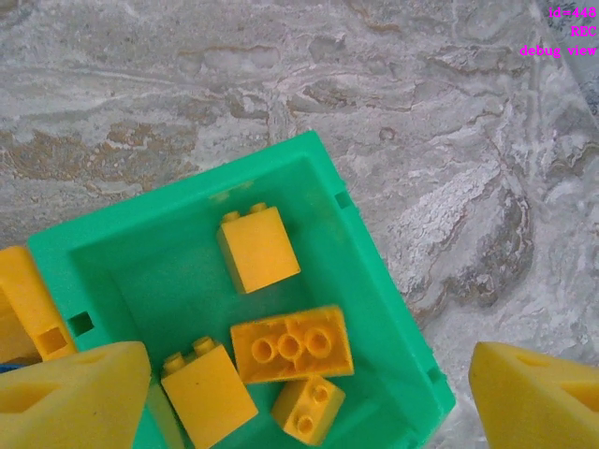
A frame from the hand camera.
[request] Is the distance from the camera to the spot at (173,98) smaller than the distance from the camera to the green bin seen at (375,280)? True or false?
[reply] false
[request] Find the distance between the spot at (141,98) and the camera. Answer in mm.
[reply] roughly 222 millimeters
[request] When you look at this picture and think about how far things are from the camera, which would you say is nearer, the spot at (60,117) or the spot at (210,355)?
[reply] the spot at (210,355)
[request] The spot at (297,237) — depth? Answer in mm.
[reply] roughly 216 millimeters
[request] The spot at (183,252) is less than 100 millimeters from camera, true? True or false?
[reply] false
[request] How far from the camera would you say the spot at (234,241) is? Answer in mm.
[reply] roughly 190 millimeters
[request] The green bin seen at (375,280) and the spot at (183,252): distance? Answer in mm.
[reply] roughly 111 millimeters
